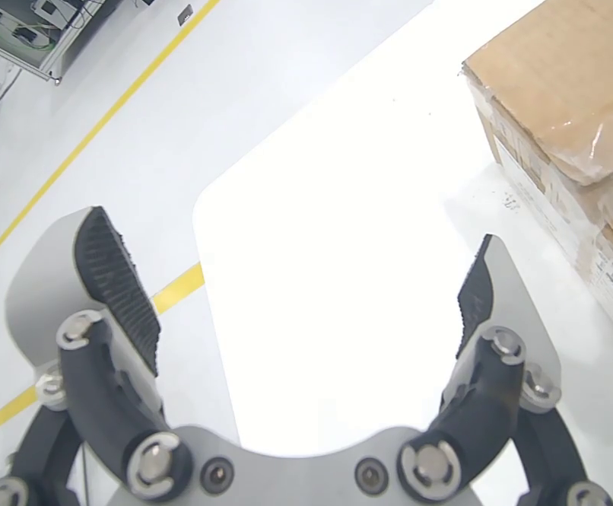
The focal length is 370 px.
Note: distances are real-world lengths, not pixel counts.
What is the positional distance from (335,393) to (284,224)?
8.62 inches

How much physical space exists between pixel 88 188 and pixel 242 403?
216.6 cm

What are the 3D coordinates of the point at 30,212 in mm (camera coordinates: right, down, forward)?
(-2016, -287, 2542)

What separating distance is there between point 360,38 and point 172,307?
4.222 ft

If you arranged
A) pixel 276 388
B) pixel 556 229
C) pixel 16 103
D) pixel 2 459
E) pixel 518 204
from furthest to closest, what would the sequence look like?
pixel 16 103, pixel 2 459, pixel 276 388, pixel 518 204, pixel 556 229

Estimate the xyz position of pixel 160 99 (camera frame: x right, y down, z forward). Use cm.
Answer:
(-80.9, -84.9, 192.4)

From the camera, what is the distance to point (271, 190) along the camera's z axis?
20.48 inches

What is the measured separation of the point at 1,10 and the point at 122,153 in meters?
1.804

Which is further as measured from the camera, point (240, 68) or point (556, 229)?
point (240, 68)

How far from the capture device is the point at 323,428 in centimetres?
40.8

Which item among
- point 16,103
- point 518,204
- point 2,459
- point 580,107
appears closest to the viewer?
point 580,107

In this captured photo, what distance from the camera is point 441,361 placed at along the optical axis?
359 millimetres

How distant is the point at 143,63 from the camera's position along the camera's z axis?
83.91 inches

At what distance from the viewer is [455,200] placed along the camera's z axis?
38.1cm

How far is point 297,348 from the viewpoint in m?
0.445

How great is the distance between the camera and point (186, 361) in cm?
139.8

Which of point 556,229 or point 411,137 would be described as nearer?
point 556,229

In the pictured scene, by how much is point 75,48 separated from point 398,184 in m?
3.654

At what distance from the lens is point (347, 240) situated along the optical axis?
0.440 metres

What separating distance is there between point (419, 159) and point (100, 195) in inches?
83.07

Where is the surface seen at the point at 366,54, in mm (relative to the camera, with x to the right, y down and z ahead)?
(217, -715, 1254)

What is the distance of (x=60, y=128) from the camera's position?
8.582 feet

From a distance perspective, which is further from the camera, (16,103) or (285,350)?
(16,103)
